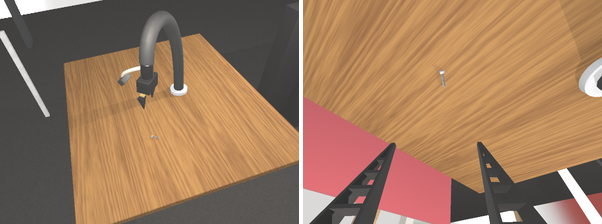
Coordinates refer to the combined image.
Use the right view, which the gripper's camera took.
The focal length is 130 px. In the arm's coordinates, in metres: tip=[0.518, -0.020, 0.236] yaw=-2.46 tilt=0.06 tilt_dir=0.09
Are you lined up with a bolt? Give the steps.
Bolt: pixel (441, 73)
Going straight down, the gripper lands at: (447, 66)
Offset right in the picture ≈ -0.011 m
Offset up in the picture ≈ -0.012 m
Picture right, in the arm's axes = (cos(yaw), sin(yaw)) = (cos(-2.46), sin(-2.46)) = (-0.777, -0.630)
Picture up, in the arm's axes = (-sin(yaw), cos(yaw)) = (0.630, -0.777)
Move = offset right * picture right + offset up * picture up = -0.011 * (-0.777, -0.630) + (-0.012) * (0.630, -0.777) = (0.001, 0.016) m
Target = tip + move = (0.518, -0.020) + (0.001, 0.016) = (0.519, -0.004) m
Length of the move = sqrt(0.001^2 + 0.016^2) = 0.016 m
Lined up (within 0.02 m)? 0.016 < 0.02, so yes
